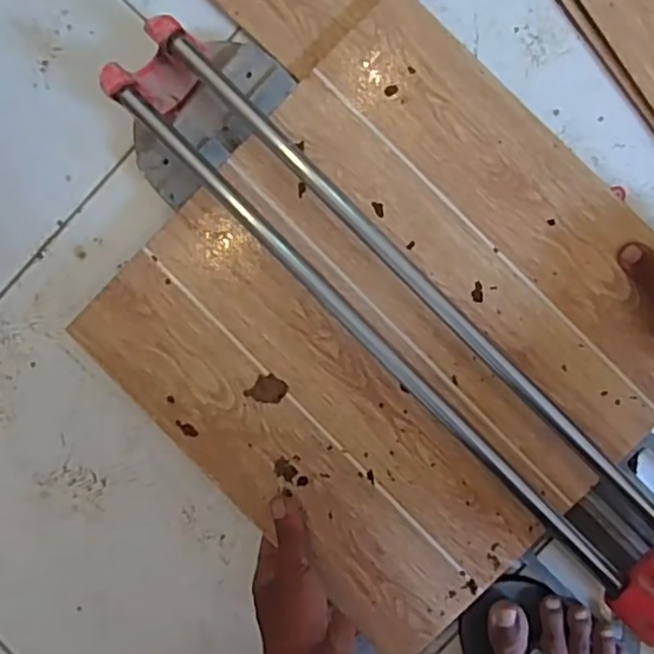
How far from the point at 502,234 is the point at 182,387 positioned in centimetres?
29.2

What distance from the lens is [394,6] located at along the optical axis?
52.5cm

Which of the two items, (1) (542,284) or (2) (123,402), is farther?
(2) (123,402)

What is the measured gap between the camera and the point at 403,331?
1.748 feet

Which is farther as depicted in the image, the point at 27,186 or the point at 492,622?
the point at 27,186

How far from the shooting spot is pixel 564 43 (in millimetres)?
530

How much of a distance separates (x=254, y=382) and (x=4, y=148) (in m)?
0.31

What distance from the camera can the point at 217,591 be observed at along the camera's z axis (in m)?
0.60

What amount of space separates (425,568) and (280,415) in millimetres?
172

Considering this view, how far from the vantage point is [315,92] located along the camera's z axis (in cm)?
54.0

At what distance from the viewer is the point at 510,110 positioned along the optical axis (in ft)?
1.69

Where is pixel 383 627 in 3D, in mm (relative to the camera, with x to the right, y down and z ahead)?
(50, 246, 543)

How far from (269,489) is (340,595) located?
0.345ft

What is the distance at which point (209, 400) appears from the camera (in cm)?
56.6

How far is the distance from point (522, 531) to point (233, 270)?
1.041ft

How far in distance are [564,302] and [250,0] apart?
1.189 feet

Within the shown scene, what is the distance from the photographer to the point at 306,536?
550mm

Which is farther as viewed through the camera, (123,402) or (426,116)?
(123,402)

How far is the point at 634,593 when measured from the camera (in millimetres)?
460

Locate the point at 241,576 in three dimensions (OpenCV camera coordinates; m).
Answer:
(-0.070, 0.219, 0.594)

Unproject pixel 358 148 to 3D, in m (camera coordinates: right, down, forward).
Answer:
(0.030, -0.145, 0.535)
